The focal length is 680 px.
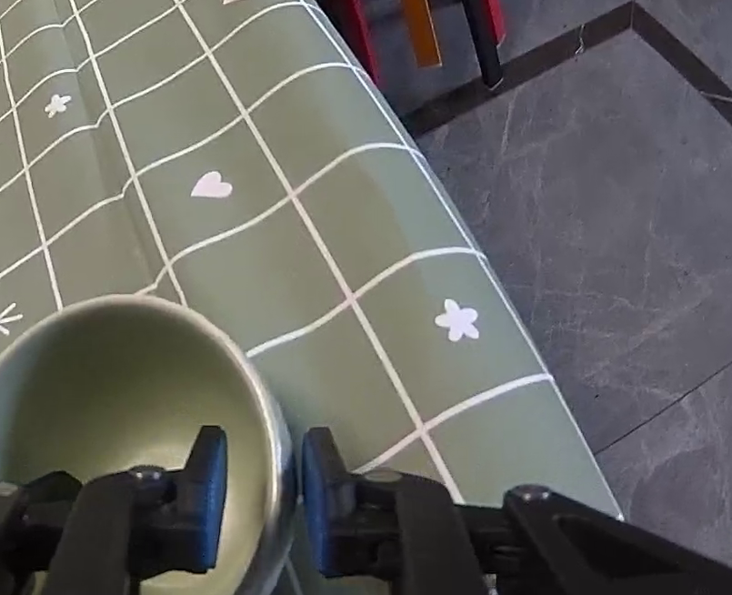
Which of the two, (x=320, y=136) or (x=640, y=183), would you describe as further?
(x=640, y=183)

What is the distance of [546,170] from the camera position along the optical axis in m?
1.078

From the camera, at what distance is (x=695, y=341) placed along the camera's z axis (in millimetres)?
911

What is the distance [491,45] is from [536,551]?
44.80 inches

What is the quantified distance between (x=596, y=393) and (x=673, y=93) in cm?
56.3

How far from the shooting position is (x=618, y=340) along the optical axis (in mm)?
940

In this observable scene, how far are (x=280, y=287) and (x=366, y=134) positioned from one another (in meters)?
0.063

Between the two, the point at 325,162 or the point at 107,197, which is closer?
the point at 325,162

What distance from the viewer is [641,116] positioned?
108.3 cm

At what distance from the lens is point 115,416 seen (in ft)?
0.548

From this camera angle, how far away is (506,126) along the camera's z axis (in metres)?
1.131

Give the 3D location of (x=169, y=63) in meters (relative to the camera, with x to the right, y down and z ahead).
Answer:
(-0.086, -0.105, 0.283)

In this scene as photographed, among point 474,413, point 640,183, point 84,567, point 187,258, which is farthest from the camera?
point 640,183

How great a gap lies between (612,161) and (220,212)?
0.965 metres

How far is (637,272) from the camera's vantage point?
0.976 m

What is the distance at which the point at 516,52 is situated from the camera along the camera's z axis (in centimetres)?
119.7

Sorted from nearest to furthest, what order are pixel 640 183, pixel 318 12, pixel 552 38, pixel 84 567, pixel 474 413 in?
1. pixel 84 567
2. pixel 474 413
3. pixel 318 12
4. pixel 640 183
5. pixel 552 38

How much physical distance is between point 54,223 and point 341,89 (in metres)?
0.126

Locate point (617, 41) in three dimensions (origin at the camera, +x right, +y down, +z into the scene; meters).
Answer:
(0.486, -0.470, 1.158)

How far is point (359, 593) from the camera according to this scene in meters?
0.155

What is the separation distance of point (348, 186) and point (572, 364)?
2.594 ft

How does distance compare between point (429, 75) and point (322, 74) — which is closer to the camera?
point (322, 74)

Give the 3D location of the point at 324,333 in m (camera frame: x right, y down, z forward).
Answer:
(-0.012, 0.011, 0.202)
